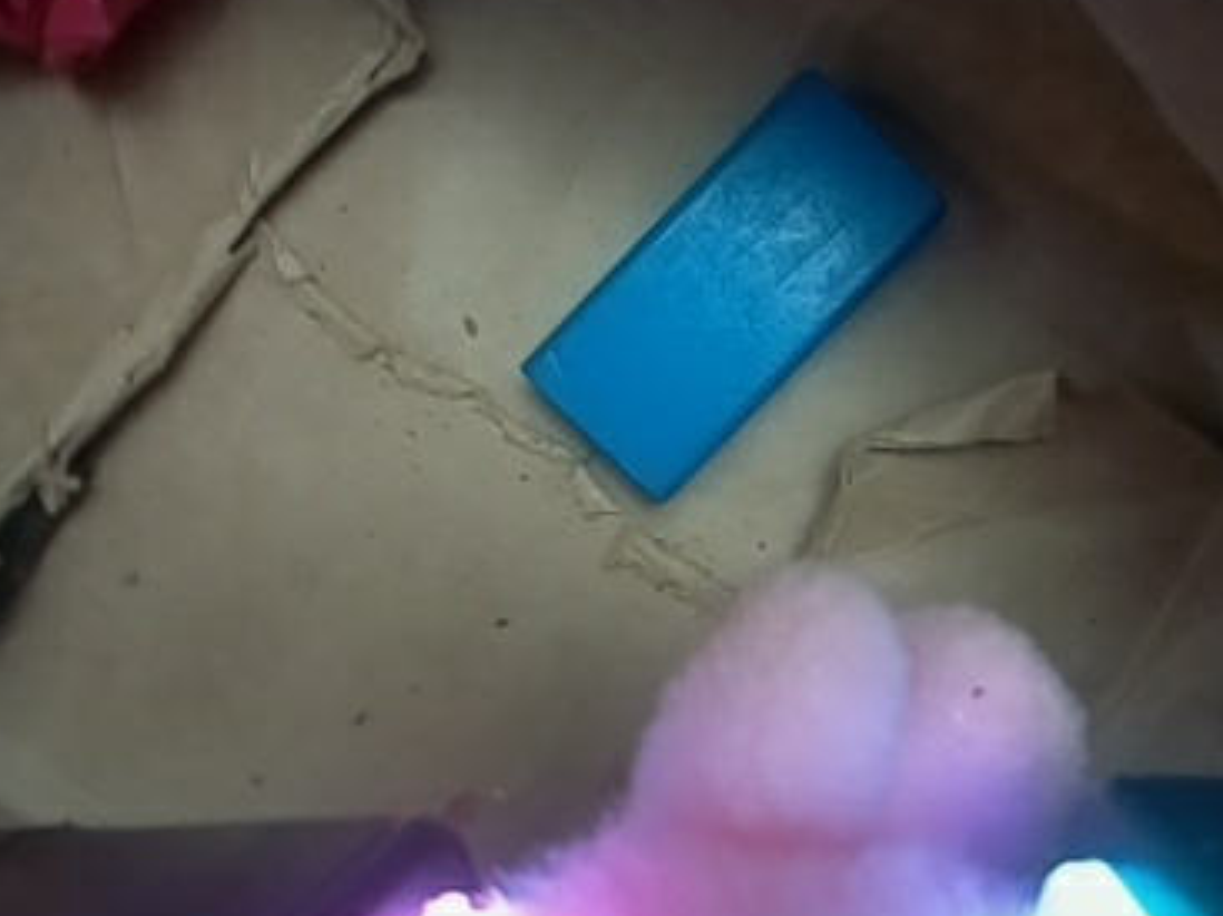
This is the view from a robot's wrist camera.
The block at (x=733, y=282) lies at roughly 7 inches from the camera.
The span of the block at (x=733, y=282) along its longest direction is 3 inches.
